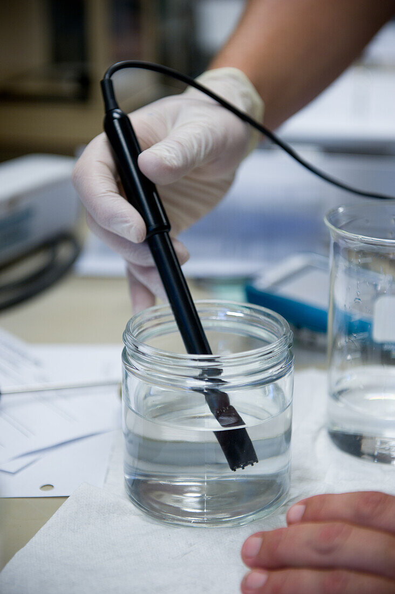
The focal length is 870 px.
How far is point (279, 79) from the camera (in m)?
0.604
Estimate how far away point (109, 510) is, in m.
0.395
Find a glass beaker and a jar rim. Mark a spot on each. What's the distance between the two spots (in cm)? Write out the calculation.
Glass beaker: at (188, 423), depth ~ 39.0 cm
Jar rim: at (213, 357), depth ~ 37.5 cm
Difference in the image plane ~ 3.3 cm
Depth difference = 39.0 - 37.5 = 1.5 cm
Straight-line distance = sqrt(difference in the image plane**2 + depth difference**2) = sqrt(3.3**2 + 1.5**2) = 3.6 cm
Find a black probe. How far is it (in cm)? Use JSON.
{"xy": [166, 250], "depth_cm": 42.6}
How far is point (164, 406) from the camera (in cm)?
40.2
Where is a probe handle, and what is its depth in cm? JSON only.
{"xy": [133, 172], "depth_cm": 43.6}
